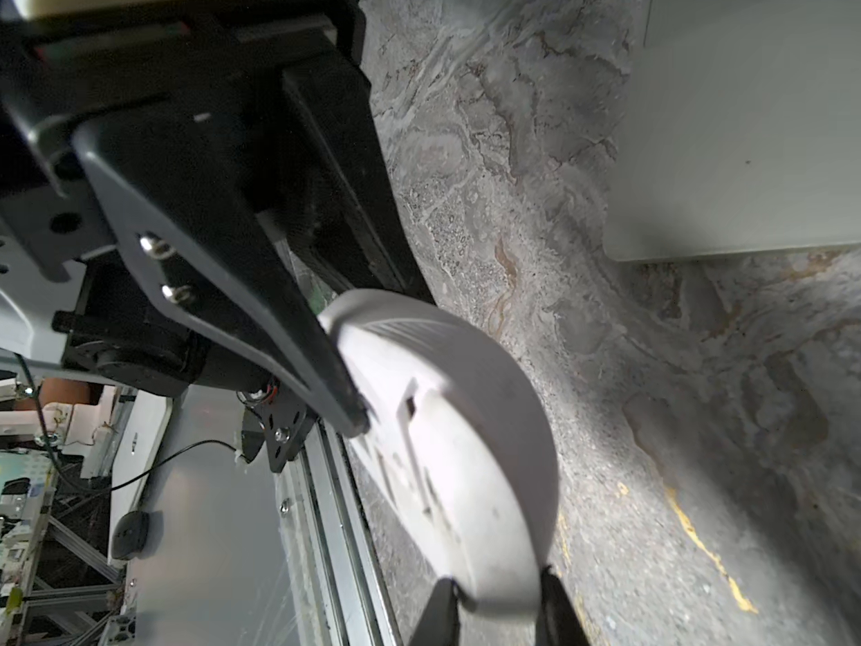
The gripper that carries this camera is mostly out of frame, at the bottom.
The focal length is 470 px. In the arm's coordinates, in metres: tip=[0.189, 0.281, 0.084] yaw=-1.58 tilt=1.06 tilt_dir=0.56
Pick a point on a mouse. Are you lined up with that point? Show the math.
Mouse: pixel (452, 451)
Where the gripper would land if lowered vertically: (502, 607)
Offset right in the image ≈ 0.004 m
Offset up in the image ≈ 0.027 m
Image right, in the arm's axes = (cos(yaw), sin(yaw)) = (cos(-1.58), sin(-1.58)) = (-0.009, -1.000)
Image up, in the arm's axes = (-sin(yaw), cos(yaw)) = (1.000, -0.009)
Move = offset right × image right + offset up × image up = 0.004 × (-0.009, -1.000) + 0.027 × (1.000, -0.009) = (0.027, -0.004) m
Goal = tip + move = (0.189, 0.281) + (0.027, -0.004) = (0.216, 0.277) m
Distance to move = √(0.027² + (-0.004)²) = 0.027 m
Lined up (within 0.02 m)? 0.027 ≥ 0.02, so no
